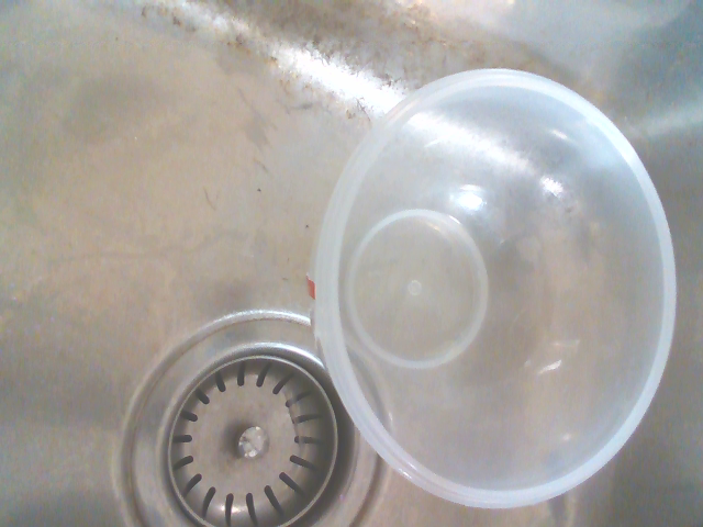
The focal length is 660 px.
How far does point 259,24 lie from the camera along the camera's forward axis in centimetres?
26.6
